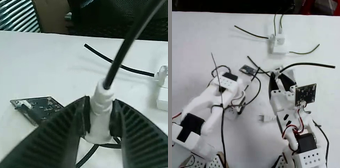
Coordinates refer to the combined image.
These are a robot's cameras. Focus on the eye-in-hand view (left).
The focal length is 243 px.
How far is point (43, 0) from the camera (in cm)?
123.3
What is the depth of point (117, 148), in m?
0.28
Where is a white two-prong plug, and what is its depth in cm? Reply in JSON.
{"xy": [101, 94], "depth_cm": 11.9}
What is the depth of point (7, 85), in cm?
39.3
